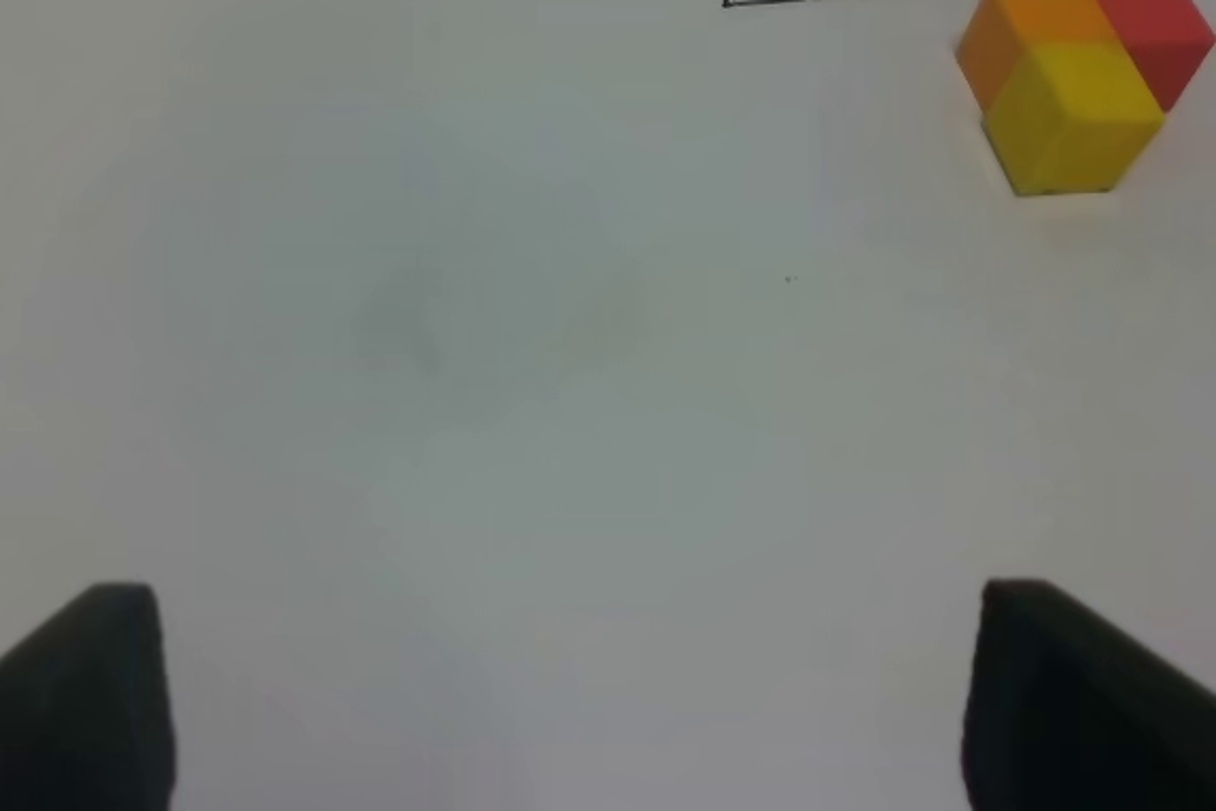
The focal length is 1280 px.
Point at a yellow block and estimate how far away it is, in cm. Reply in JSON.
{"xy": [1076, 115], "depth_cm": 45.6}
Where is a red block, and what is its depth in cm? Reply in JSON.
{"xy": [1153, 13], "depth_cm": 49.3}
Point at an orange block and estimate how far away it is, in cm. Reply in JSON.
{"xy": [1026, 13], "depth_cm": 49.3}
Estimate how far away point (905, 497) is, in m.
0.402
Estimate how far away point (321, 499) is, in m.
0.384
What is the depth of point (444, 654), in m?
0.358
